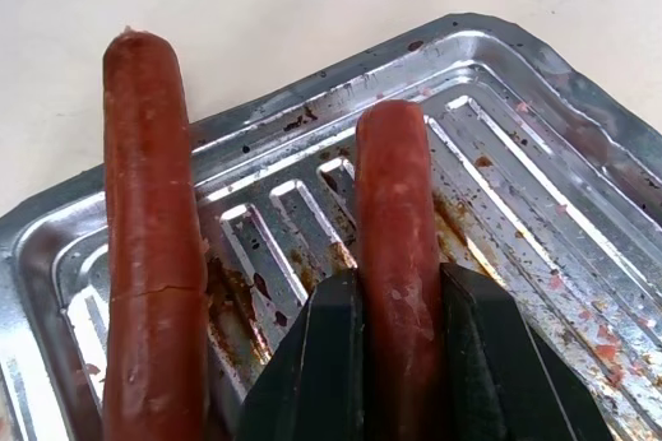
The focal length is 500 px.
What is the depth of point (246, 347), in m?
0.104
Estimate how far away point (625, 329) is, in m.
0.105
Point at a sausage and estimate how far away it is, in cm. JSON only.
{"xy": [157, 334], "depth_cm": 9.2}
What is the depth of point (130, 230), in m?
0.100
